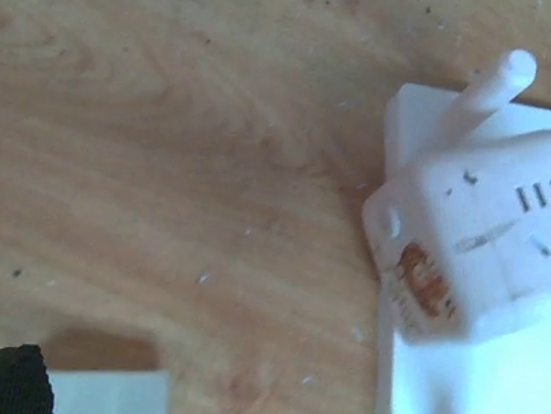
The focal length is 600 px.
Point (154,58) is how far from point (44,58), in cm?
4.1 centimetres
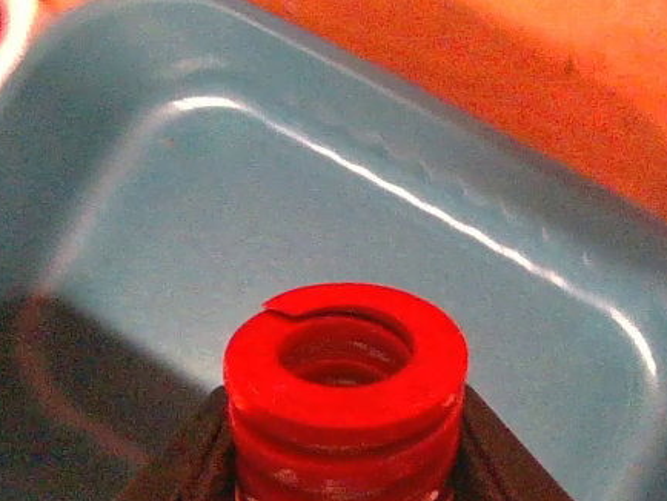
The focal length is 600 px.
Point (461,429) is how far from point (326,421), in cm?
2.0 centimetres
